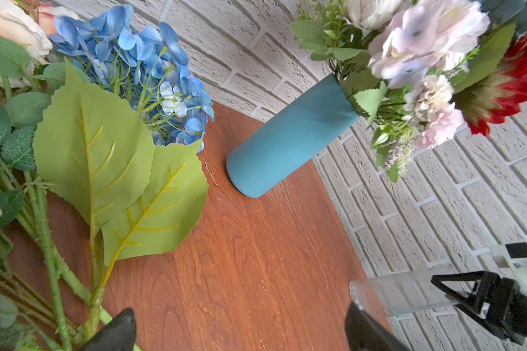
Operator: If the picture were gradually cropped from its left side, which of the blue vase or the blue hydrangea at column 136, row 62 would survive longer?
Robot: The blue vase
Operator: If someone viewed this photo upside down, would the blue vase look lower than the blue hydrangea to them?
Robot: No
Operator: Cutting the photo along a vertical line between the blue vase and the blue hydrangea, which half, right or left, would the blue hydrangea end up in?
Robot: Left
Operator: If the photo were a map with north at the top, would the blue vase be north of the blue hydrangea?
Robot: No
